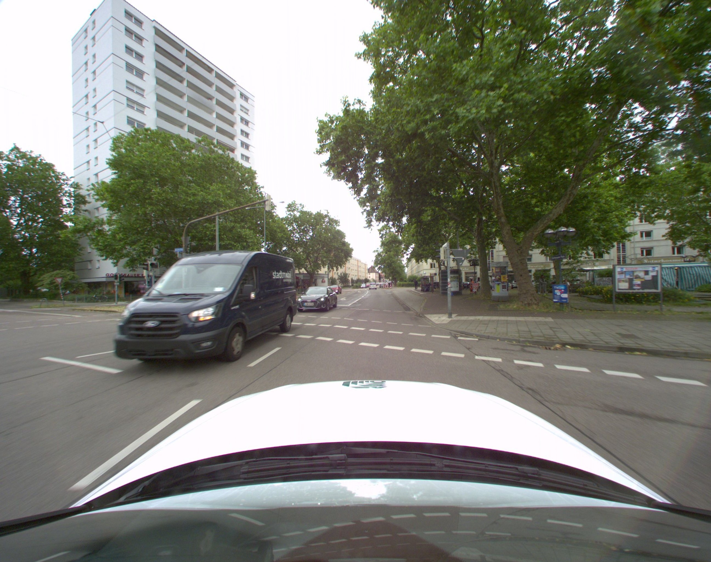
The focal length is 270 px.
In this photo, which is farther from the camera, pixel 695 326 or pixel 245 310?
pixel 695 326

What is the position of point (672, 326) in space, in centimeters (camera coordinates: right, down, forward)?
(929, 138, 792)

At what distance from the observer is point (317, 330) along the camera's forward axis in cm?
909

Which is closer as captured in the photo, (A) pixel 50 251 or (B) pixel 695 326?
(B) pixel 695 326

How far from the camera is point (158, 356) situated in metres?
4.54

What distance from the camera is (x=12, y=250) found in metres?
36.1

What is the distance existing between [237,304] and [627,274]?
1476cm

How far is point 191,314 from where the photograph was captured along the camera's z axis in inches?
186

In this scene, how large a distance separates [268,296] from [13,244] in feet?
188

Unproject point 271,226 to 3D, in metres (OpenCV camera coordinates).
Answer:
(-12.31, -7.21, 36.74)

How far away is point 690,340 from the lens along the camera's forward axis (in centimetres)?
638

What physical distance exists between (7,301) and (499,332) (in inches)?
2999

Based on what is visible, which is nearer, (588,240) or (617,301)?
(617,301)

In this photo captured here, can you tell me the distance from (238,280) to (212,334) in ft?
7.98

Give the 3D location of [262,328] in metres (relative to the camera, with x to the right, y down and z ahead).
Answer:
(-2.43, 1.19, 6.56)

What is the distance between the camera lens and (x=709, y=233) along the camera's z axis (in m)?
28.9

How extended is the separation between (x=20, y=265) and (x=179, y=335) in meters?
54.3

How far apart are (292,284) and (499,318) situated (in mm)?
8406

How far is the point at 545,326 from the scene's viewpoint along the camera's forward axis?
29.1 feet

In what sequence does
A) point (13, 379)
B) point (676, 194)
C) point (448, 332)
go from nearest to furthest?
1. point (13, 379)
2. point (448, 332)
3. point (676, 194)

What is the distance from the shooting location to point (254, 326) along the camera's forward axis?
609 centimetres

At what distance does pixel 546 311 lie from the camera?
12526mm

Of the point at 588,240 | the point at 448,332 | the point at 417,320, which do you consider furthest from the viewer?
the point at 588,240
